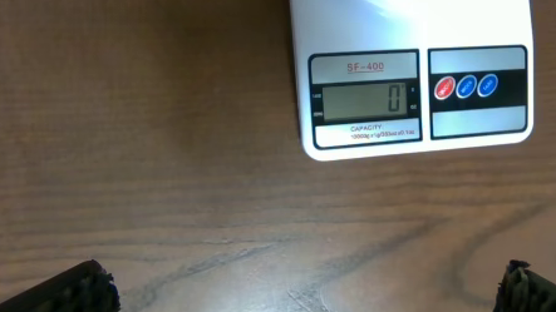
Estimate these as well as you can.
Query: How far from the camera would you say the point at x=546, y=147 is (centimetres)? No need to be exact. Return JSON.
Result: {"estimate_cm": 27}
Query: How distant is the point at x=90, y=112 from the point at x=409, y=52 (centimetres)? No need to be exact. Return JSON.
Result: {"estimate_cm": 19}
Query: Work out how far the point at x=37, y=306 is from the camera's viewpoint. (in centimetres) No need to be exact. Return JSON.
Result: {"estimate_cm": 8}
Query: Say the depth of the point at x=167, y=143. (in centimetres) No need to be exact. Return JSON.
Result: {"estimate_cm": 25}
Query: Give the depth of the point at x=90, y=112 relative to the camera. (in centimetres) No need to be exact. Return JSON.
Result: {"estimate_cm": 24}
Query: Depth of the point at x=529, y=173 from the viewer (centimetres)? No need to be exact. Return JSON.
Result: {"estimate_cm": 27}
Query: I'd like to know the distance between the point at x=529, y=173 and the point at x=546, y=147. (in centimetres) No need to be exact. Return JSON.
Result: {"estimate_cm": 2}
